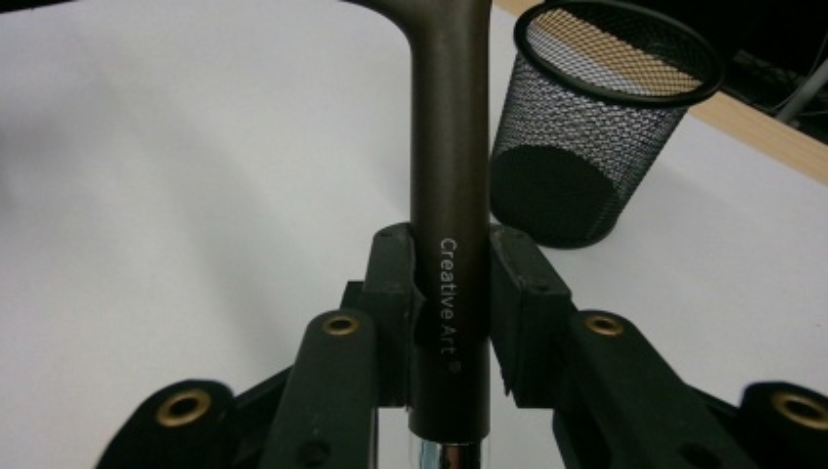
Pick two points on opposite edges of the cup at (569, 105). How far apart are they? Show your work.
Physical size ≈ 7.9 cm
Edge pixels: (514, 64), (650, 166)
Size in the image = √((650 - 514)² + (166 - 64)²) = 170 px
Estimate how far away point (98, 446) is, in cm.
16.3
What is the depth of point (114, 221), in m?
0.232
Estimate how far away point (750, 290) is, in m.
0.225
